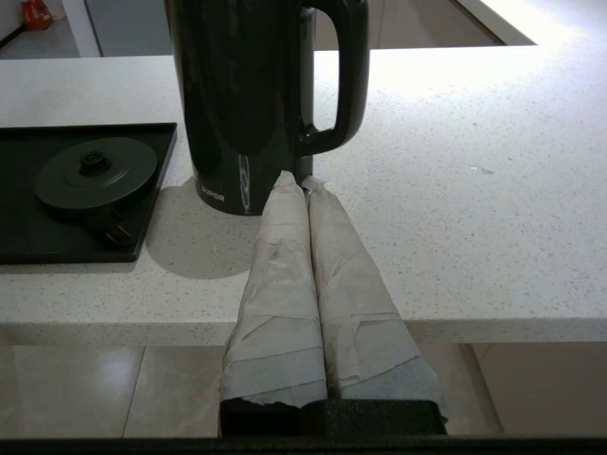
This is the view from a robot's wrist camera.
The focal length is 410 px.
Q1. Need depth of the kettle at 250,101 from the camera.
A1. 34.4cm

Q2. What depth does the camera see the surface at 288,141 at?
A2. 38.2cm

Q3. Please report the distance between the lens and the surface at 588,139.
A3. 54.0cm

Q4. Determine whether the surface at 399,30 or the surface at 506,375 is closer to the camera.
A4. The surface at 506,375

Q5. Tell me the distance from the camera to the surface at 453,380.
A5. 113.7cm

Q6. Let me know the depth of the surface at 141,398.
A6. 113.0cm

